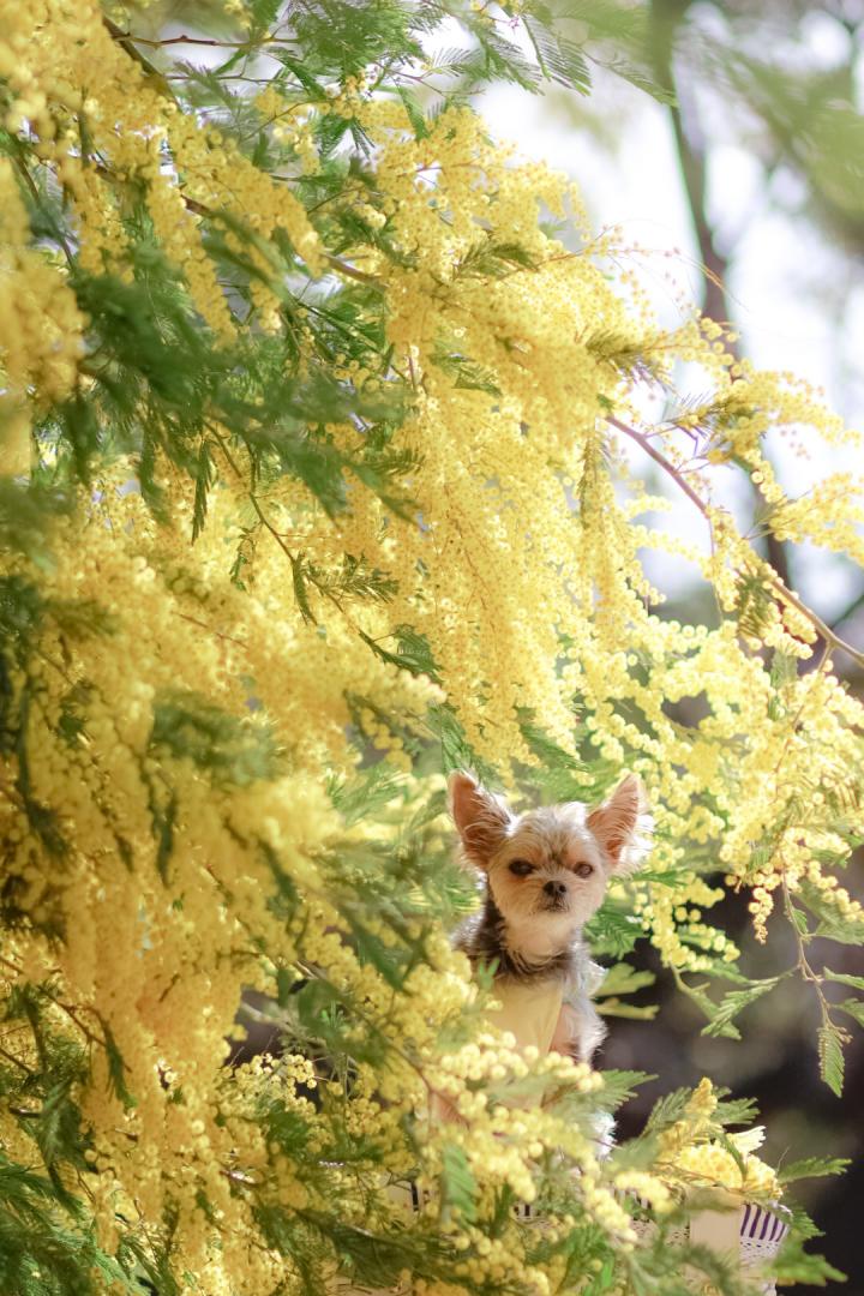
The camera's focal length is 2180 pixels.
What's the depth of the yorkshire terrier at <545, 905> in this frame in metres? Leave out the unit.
1.49
